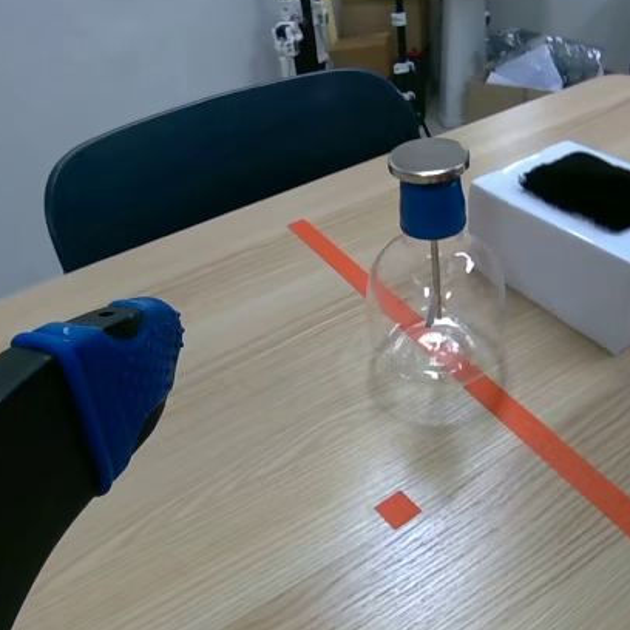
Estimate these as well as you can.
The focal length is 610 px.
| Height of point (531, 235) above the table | 59 millimeters. |
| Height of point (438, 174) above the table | 153 millimeters. |
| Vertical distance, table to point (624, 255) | 79 millimeters. |
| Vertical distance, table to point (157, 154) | 50 millimeters. |
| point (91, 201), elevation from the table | 35 millimeters. |
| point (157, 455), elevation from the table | 0 millimeters. |
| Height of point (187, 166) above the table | 32 millimeters. |
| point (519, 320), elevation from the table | 0 millimeters. |
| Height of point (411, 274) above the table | 86 millimeters. |
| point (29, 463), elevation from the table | 246 millimeters. |
